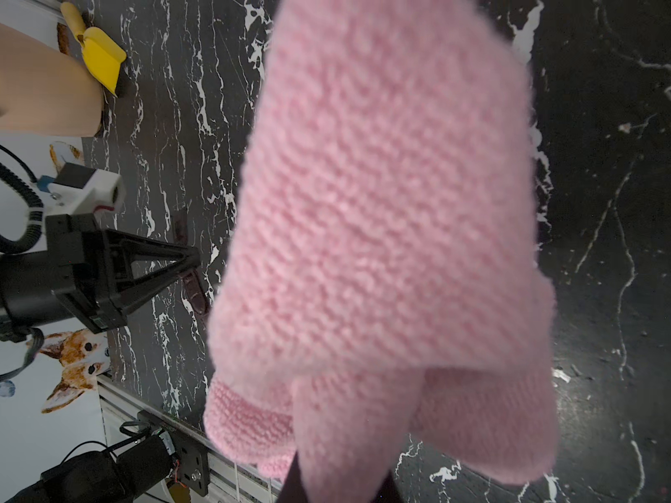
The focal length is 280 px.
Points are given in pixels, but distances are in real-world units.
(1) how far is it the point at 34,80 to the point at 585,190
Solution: I get 64.9 cm.
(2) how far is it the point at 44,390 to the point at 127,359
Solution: I get 18.7 cm.
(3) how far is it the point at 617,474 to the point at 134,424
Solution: I get 64.0 cm.
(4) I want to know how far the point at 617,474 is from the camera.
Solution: Roughly 15.8 cm from the viewpoint.
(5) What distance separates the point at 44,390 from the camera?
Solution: Depth: 58.1 cm.
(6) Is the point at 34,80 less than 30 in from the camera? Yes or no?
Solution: Yes
